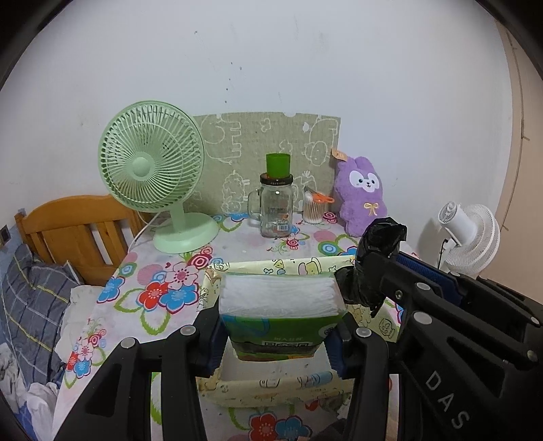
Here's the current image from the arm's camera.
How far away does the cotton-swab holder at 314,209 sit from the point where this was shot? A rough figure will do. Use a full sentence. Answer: Measured from the camera, the cotton-swab holder at 314,209 is 53 centimeters away.
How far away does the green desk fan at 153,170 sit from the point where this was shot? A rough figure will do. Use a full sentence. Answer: Measured from the camera, the green desk fan at 153,170 is 29 centimeters away.
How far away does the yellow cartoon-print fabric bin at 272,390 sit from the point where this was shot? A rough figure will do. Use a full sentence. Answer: Measured from the camera, the yellow cartoon-print fabric bin at 272,390 is 13 centimeters away.
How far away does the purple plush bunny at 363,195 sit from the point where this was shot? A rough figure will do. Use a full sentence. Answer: Measured from the camera, the purple plush bunny at 363,195 is 47 centimeters away.
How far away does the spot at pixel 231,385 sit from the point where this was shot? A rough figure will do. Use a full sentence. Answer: Measured from the camera, the spot at pixel 231,385 is 13 centimeters away.
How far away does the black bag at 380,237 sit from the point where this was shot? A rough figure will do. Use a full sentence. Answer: Measured from the camera, the black bag at 380,237 is 11 centimeters away.
